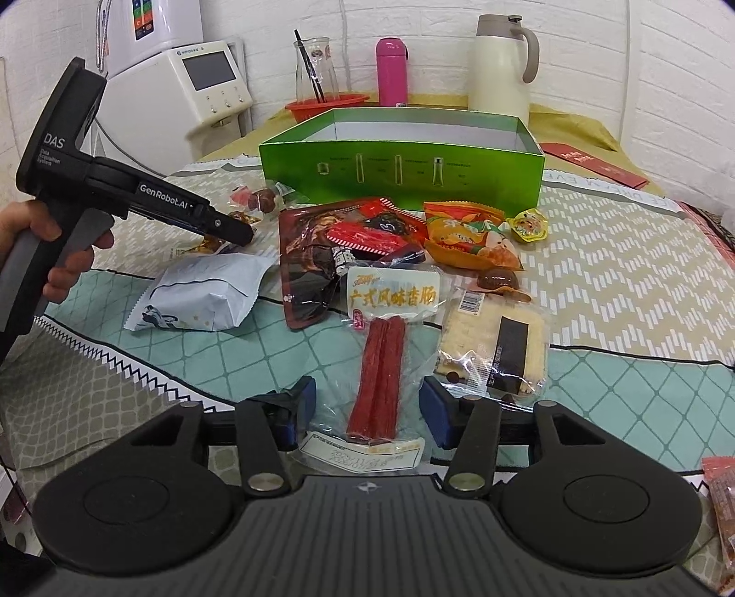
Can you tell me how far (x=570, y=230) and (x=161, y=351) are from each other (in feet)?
1.16

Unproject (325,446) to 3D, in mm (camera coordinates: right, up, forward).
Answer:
(-17, -59, 127)

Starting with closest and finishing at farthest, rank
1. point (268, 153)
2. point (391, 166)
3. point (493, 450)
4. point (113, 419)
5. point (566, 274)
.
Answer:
point (493, 450) → point (113, 419) → point (566, 274) → point (391, 166) → point (268, 153)

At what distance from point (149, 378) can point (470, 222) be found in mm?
262

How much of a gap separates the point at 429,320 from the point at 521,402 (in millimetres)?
74

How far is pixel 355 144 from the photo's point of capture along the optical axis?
28.8cm

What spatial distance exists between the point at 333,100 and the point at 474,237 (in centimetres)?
57.6

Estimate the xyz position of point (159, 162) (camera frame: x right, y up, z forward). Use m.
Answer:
(-0.547, 0.356, 0.722)

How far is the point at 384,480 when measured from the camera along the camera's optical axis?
59 millimetres

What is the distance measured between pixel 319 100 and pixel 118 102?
22.43 inches

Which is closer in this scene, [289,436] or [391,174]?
[289,436]

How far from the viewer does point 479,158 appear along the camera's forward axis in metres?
0.26

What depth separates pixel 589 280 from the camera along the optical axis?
223 mm

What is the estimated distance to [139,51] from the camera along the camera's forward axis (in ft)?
1.75

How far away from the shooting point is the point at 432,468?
4.71 inches

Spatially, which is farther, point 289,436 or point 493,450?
point 289,436

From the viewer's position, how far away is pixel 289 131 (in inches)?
14.35

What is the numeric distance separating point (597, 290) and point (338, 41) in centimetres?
78.1

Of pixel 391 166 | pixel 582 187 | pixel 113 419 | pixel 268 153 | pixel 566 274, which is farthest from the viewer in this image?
pixel 582 187

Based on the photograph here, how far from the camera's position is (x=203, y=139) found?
27.61 inches

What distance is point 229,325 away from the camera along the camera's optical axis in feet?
0.64

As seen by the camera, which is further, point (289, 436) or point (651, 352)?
point (651, 352)

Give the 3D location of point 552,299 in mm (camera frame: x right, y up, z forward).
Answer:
(125, -1, 210)
